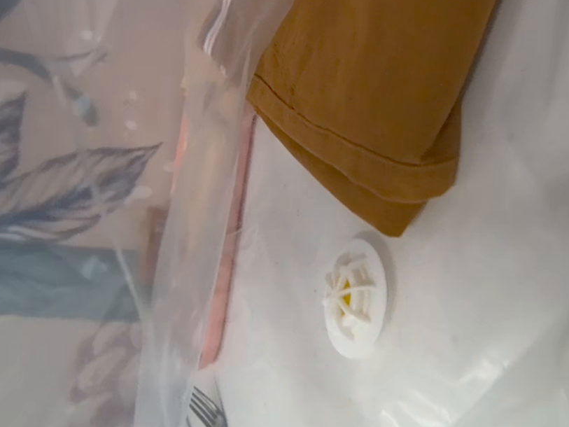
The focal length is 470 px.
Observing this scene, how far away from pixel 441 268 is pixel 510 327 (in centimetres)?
4.0

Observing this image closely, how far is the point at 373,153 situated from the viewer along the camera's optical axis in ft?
0.658

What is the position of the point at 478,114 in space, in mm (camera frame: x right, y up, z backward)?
(81, 38, -185)

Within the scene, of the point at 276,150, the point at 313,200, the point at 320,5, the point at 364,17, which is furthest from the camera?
the point at 276,150

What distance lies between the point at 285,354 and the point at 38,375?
42.6 centimetres

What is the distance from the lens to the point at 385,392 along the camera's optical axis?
214 millimetres

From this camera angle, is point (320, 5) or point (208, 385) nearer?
point (320, 5)

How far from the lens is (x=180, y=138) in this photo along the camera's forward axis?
675 millimetres

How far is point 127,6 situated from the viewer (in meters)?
0.668

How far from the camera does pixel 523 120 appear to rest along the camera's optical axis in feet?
0.535

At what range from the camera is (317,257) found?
11.35 inches

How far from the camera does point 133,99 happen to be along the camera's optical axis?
665 mm

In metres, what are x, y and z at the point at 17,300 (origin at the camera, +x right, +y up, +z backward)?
(-0.309, -0.095, -0.602)

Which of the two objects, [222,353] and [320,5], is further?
[222,353]

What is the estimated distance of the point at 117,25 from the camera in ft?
2.170

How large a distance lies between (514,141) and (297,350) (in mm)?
182

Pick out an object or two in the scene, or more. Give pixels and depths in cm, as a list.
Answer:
- round white valve (355, 296): 24.4 cm

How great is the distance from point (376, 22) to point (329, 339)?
0.157 meters
